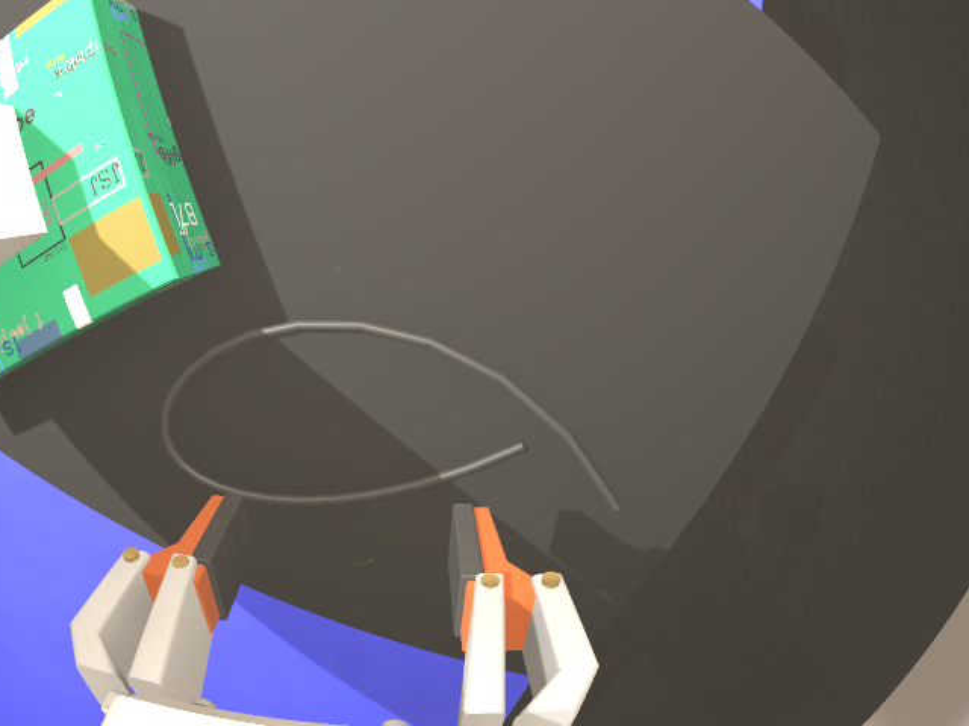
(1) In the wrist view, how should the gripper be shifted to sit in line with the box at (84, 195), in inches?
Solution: Left by 3.6 in / up by 4.1 in.
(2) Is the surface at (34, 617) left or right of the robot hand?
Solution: Left.
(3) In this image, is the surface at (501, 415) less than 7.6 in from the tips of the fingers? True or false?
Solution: True.
